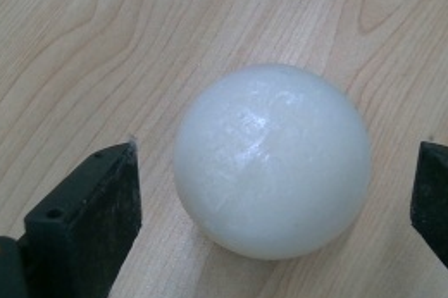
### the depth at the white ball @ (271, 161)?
11.4 centimetres

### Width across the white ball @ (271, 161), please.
6.3 centimetres

